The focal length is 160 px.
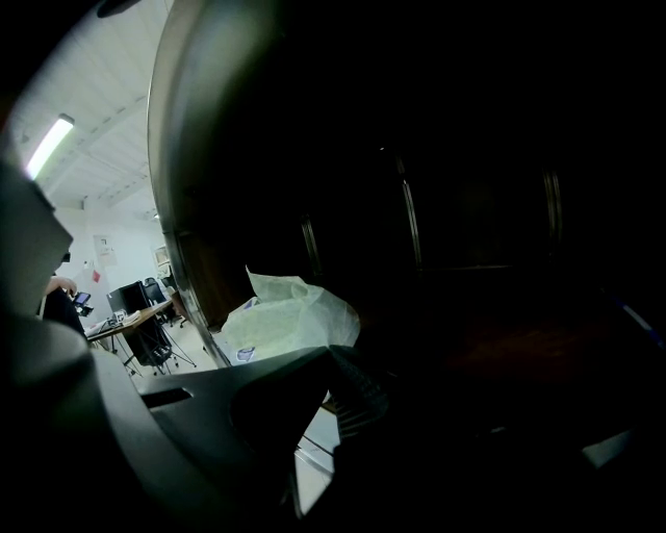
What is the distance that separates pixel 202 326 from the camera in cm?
28.2

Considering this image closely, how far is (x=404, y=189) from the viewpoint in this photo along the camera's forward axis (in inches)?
13.16

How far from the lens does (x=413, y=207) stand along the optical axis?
1.092 ft

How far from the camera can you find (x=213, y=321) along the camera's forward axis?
30.2 cm

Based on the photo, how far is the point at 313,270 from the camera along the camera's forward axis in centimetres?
57.1

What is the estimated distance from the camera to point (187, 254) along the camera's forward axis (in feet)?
0.882
